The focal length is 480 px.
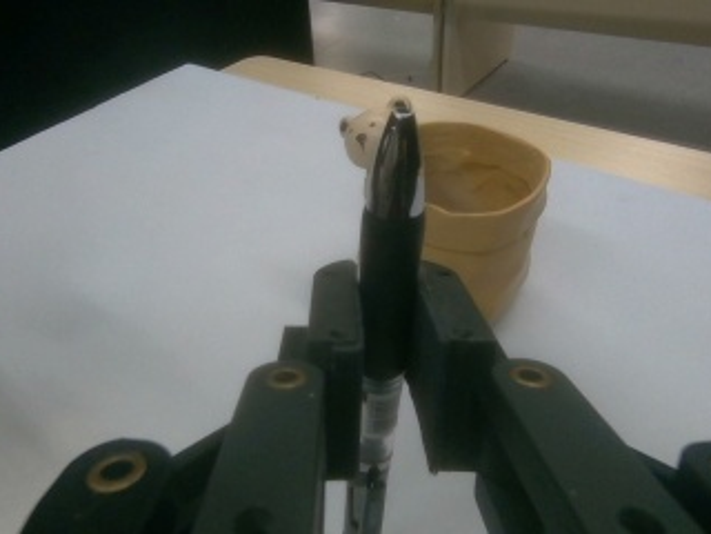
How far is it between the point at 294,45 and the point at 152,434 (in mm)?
1211

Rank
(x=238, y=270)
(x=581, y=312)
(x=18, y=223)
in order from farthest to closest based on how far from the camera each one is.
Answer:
(x=18, y=223) → (x=238, y=270) → (x=581, y=312)

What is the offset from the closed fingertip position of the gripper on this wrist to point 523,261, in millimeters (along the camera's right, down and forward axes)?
(70, -9, 106)

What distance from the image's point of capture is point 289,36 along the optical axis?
1208mm

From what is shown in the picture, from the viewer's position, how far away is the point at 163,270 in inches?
11.47

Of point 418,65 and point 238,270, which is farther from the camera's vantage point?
point 418,65

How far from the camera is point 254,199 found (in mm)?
339

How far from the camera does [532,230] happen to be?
207 millimetres

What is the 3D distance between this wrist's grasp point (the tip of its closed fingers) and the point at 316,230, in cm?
19.9

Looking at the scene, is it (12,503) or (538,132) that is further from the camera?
(538,132)

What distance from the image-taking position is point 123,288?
0.282 meters

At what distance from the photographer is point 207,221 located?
0.323 metres

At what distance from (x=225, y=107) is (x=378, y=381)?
0.415 meters

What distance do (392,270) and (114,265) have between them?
263 mm

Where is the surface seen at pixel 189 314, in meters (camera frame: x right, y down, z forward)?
(-0.091, 0.026, 0.262)

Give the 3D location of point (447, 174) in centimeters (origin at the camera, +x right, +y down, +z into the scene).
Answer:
(4.6, -4.7, 24.6)

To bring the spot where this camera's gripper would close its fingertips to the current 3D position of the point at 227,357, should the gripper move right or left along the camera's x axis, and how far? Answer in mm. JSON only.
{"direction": "left", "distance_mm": 69}

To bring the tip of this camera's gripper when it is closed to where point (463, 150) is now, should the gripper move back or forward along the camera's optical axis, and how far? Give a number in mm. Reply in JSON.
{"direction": "forward", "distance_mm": 123}

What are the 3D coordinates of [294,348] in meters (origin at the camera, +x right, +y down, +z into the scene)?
(-0.011, 0.014, 0.083)

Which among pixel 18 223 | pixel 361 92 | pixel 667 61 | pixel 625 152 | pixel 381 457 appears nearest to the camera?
pixel 381 457

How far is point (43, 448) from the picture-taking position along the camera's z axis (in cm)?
21.0

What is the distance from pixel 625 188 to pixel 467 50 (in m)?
1.662

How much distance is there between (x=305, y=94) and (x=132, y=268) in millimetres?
289

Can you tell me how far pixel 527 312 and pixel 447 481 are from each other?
0.098m

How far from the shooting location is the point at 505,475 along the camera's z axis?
67mm

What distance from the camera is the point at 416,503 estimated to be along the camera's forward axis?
0.183m

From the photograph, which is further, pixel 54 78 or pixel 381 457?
pixel 54 78
